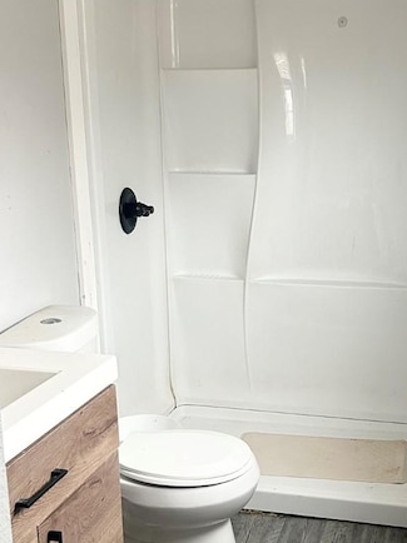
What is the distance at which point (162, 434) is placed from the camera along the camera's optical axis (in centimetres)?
239

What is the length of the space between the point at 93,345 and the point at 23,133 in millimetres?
635

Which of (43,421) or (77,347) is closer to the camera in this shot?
(43,421)

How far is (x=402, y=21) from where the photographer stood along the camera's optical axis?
3031mm

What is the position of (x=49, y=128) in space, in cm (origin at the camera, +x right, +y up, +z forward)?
(-45, 42, 250)

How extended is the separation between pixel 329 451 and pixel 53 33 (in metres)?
1.77

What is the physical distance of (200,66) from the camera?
3285 mm

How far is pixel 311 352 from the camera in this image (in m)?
3.37

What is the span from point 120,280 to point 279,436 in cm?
91

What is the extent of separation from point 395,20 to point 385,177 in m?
0.56

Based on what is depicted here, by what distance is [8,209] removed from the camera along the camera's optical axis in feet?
7.55

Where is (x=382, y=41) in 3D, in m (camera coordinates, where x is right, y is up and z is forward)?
(0.66, 0.84, 3.07)

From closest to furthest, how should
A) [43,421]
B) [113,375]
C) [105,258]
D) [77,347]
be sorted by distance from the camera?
[43,421] < [113,375] < [77,347] < [105,258]

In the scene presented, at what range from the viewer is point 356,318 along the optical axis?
3281 mm

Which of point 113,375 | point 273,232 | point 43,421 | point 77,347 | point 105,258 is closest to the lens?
point 43,421

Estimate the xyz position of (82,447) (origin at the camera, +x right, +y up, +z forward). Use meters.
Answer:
(-0.25, -0.37, 1.71)

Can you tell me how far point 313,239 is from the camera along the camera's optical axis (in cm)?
329

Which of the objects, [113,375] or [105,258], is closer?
[113,375]

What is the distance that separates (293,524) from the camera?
273cm

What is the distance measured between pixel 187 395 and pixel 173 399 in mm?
66

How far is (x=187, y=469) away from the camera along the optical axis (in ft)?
7.10

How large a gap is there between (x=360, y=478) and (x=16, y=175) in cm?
156

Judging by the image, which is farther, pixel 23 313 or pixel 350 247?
pixel 350 247
